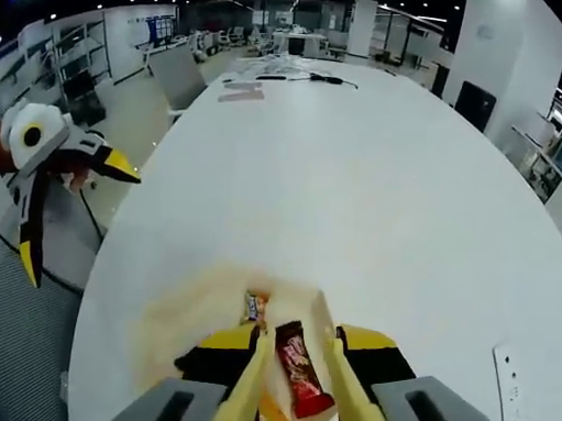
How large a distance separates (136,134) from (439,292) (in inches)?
123.31

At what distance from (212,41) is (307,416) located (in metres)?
7.221

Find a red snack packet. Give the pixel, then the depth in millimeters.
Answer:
[300, 373], 175 millimeters

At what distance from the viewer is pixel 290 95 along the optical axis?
0.704 m

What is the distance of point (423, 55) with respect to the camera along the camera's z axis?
12.931ft

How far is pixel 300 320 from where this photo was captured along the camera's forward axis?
0.735 ft

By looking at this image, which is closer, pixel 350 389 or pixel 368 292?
pixel 350 389

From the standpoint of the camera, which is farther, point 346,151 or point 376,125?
point 376,125

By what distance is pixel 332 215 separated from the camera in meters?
0.337

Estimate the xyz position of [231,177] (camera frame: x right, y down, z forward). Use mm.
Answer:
(-86, -57, 394)

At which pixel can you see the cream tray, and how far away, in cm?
(188,303), 23.3 cm

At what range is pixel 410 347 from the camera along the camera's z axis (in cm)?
19.9

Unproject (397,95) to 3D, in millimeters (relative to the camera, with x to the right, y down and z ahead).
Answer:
(506, -531, 856)

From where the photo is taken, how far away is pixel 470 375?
0.158 metres

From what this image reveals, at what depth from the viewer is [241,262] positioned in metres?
0.281

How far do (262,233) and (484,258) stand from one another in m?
0.376

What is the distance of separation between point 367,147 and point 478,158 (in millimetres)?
434

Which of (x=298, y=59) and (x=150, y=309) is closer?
(x=150, y=309)

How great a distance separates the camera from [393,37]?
14.120ft
